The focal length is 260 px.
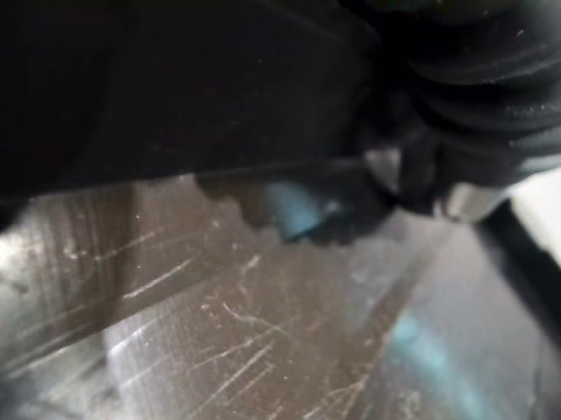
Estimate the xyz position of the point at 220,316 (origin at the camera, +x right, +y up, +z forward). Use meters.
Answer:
(-0.017, -0.025, 0.067)

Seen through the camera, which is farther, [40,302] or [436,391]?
[436,391]

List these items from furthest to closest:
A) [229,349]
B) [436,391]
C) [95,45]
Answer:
[436,391], [229,349], [95,45]

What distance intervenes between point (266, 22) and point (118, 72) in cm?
2.7

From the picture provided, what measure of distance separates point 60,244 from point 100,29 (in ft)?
0.12

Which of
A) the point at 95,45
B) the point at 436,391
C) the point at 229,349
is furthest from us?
the point at 436,391

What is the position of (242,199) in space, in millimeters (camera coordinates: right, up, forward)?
(-13, 5, 73)

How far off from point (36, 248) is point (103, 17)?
0.04 meters

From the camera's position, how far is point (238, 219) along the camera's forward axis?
0.07m

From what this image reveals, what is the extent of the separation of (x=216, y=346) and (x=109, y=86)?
58 millimetres

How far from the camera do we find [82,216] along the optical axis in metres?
0.05

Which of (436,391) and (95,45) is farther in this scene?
(436,391)

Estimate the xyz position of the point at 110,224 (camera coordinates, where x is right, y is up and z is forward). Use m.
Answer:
(-0.035, -0.001, 0.053)

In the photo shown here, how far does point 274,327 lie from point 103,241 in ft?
0.16

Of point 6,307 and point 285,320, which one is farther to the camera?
point 285,320

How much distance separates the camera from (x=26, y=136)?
4.1 cm

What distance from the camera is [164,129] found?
0.05 meters

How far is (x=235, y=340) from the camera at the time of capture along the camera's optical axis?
0.223 feet

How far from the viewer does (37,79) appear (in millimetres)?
38

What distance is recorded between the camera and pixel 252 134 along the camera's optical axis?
67 mm

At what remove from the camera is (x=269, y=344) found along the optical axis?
73 mm

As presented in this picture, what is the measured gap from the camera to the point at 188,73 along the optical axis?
49 millimetres
